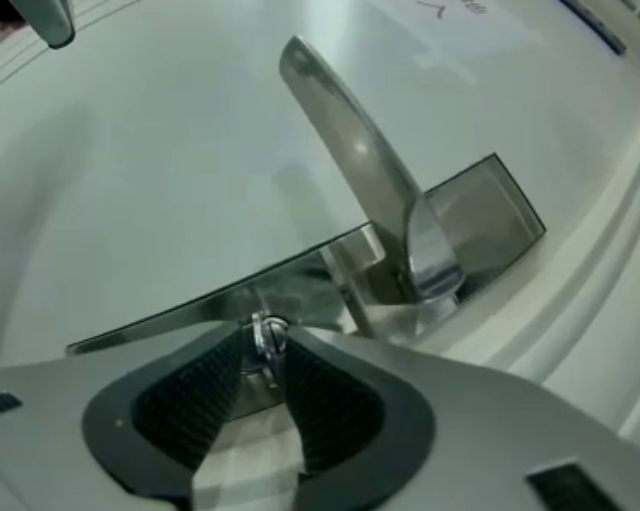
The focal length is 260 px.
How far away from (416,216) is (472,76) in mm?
225

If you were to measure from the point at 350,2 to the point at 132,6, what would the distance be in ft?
1.050

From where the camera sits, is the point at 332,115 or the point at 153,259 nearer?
the point at 332,115

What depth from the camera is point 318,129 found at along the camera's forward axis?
11.0 centimetres

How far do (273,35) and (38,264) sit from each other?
0.305 metres

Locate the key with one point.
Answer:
[265,340]

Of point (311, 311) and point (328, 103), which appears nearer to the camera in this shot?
point (328, 103)

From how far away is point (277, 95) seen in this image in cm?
17.9

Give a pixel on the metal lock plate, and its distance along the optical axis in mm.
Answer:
(488, 215), 170 mm

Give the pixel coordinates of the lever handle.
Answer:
(356, 160)

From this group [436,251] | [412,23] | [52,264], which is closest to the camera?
[436,251]

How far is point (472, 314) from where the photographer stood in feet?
0.510

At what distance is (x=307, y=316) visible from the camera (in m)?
0.145

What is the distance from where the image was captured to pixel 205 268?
0.496 ft

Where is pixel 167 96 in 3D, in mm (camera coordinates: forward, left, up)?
(172, 132, 136)

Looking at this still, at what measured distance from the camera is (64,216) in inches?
5.72

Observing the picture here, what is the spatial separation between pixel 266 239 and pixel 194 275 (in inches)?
1.99

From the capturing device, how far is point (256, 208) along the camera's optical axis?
161 millimetres

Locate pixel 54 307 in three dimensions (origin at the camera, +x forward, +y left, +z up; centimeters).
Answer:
(13.4, 19.0, -5.1)

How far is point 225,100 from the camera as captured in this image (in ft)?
0.575
